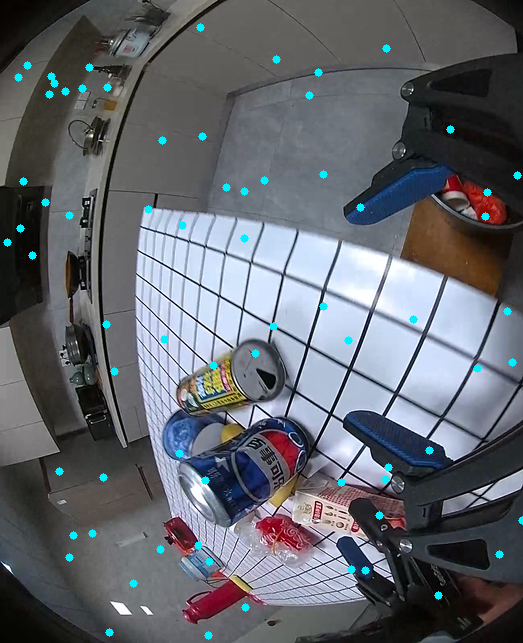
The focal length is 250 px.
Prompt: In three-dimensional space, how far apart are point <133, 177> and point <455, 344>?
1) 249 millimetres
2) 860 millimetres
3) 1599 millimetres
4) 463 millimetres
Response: 3

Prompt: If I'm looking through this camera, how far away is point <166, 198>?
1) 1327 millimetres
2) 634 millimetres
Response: 1

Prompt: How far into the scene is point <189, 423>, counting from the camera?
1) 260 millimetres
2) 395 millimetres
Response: 1

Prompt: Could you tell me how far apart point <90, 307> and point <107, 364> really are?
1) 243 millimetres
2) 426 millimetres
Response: 2

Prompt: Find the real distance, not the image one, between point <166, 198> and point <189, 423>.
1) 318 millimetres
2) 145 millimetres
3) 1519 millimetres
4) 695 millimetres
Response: 3

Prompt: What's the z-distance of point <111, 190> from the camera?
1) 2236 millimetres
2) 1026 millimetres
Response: 2

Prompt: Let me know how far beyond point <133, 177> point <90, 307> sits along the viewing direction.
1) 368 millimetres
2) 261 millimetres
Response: 2

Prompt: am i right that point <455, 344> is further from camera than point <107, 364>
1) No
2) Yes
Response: 1

